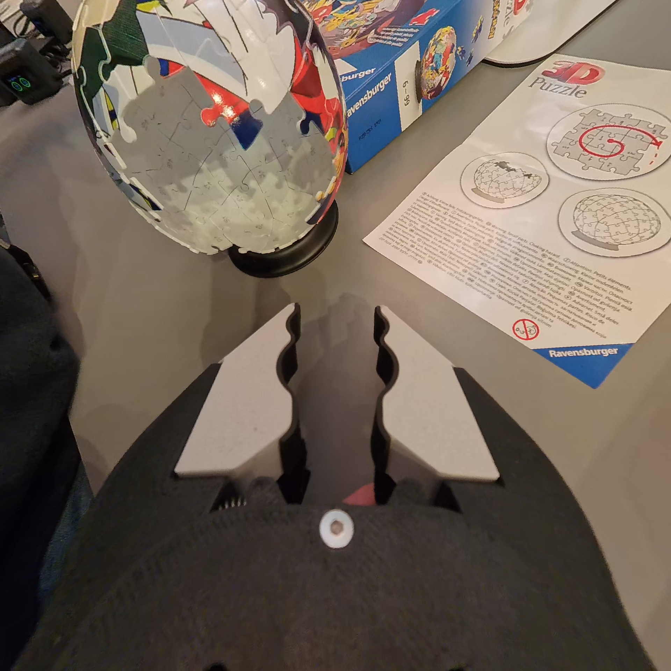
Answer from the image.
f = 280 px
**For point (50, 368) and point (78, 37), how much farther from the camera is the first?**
The distance from the camera to point (50, 368) exceeds that to point (78, 37) by 0.095m.

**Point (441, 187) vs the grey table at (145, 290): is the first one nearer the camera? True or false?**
true

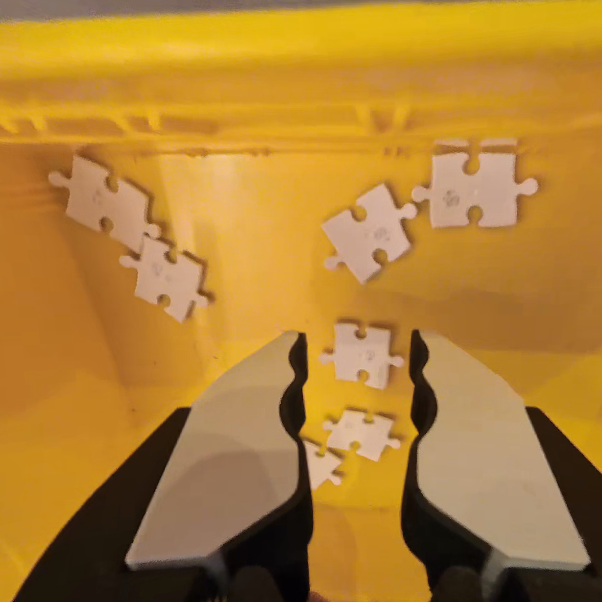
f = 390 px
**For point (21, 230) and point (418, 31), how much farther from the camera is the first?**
The distance from the camera to point (21, 230) exceeds that to point (418, 31) by 0.116m.

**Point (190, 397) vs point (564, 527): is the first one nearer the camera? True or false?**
false

